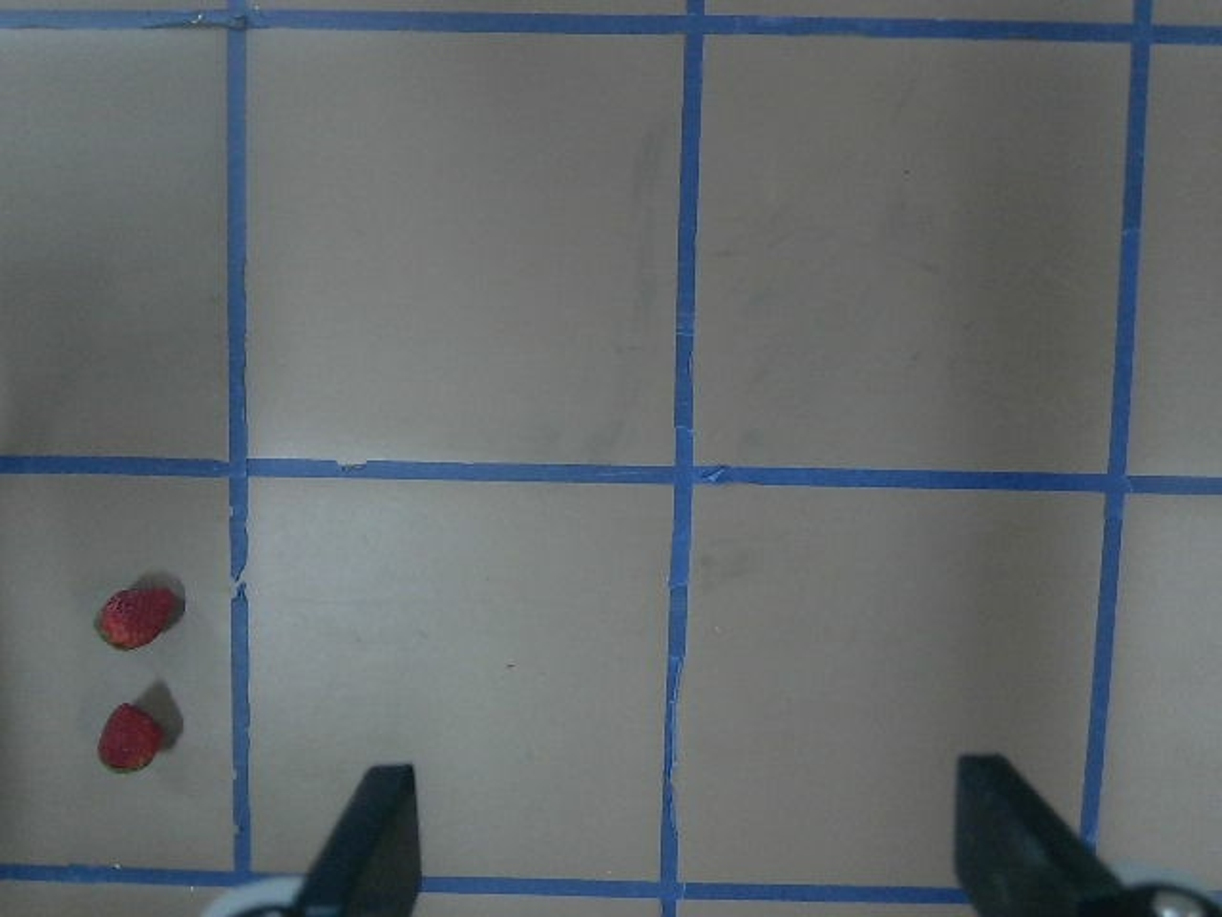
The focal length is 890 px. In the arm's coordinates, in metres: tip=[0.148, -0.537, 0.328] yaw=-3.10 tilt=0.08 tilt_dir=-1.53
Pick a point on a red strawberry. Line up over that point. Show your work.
Red strawberry: pixel (128, 744)
Going straight down, the gripper lands at: (643, 555)
Error right in the picture ≈ -0.274 m
Error up in the picture ≈ -0.093 m
Picture right, in the arm's axes = (cos(yaw), sin(yaw)) = (cos(-3.10), sin(-3.10)) = (-0.999, -0.042)
Picture up, in the arm's axes = (-sin(yaw), cos(yaw)) = (0.042, -0.999)
Move = error right × picture right + error up × picture up = -0.274 × (-0.999, -0.042) + (-0.093) × (0.042, -0.999) = (0.270, 0.104) m
Target = tip + move = (0.148, -0.537) + (0.270, 0.104) = (0.418, -0.433) m
Length of the move = √(0.270² + 0.104²) = 0.289 m
Lined up already (within 0.02 m)? 0.289 ≥ 0.02, so no
